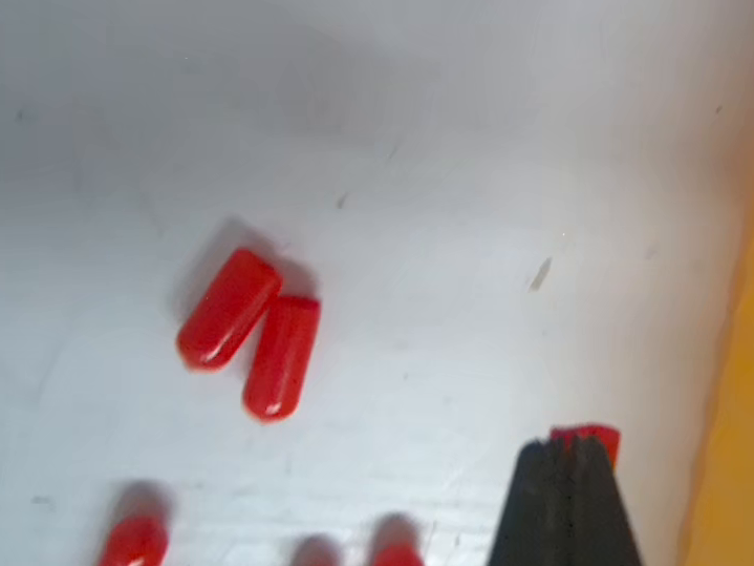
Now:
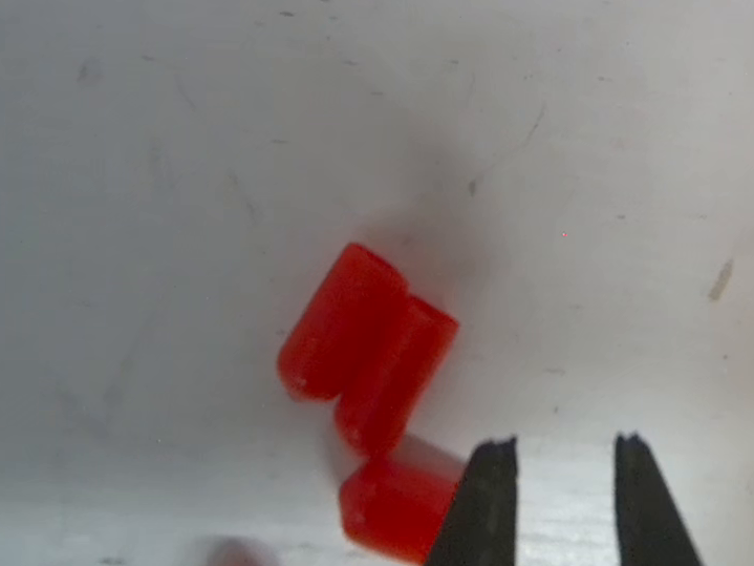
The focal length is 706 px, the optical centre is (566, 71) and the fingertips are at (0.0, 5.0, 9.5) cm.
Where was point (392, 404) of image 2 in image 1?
[270, 372]
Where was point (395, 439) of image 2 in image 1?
[272, 398]
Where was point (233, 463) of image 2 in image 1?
[143, 423]
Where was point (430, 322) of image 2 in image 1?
[303, 309]
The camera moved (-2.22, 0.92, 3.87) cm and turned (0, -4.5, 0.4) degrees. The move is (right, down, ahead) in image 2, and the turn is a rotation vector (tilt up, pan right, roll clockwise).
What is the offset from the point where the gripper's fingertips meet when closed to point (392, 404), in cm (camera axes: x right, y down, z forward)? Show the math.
Match in image 1: (270, 372)
Lens distortion: small
Without the rotation = (270, 372) rotated by (0, 4.5, -0.4) degrees = (335, 365)
Shift in x = 335 - 392 = -57 px
Pixels from centre = 335 - 566 = -231 px
Depth = (focal length × move right - pixels from centre × move ahead) / shift = (706 × (-2.22) - (-231) × 3.87) / (-57) = (-1567.32 - (-893.97)) / (-57) = -673.35 / (-57) = 11.8 cm
Right of the camera ≈ -2.9 cm
Down from the camera ≈ 5.3 cm
Offset = (right, down, depth) - fingertips = (-2.9, 5.3, 11.8) - (0.0, 5.0, 9.5) = (-2.9, 0.3, 2.3) cm
Is that point where the fingertips would close? no
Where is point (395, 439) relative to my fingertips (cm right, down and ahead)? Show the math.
Match in image 1: (272, 398)
Lens distortion: small
Without the rotation = (272, 398) rotated by (0, 4.5, -0.4) degrees = (337, 390)
Shift in x = 337 - 395 = -58 px
Pixels from centre = 337 - 566 = -229 px
Depth = (focal length × move right - pixels from centre × move ahead) / shift = (706 × (-2.22) - (-229) × 3.87) / (-58) = (-1567.32 - (-886.23)) / (-58) = -681.09 / (-58) = 11.7 cm
Right of the camera ≈ -2.9 cm
Down from the camera ≈ 5.8 cm
Offset = (right, down, depth) - fingertips = (-2.9, 5.8, 11.7) - (0.0, 5.0, 9.5) = (-2.9, 0.8, 2.2) cm
Is that point where the fingertips would close? no
